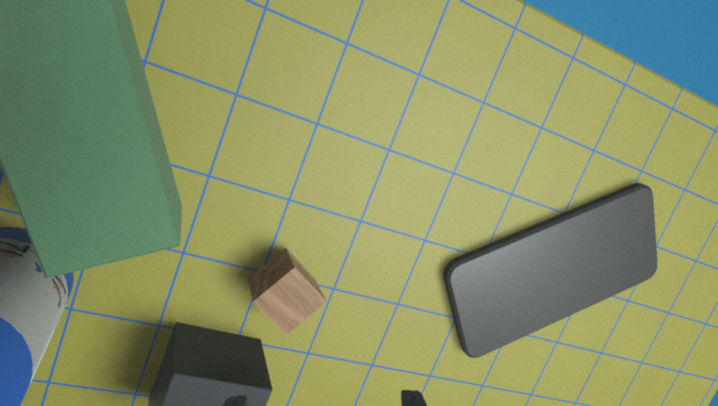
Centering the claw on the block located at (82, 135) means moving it 3.6 inches to the left and 1.7 inches up.
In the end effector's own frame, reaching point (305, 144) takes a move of 0.8 inches to the left, 0.8 inches up and 6.9 inches forward.
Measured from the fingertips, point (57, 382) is 8.8 inches away.
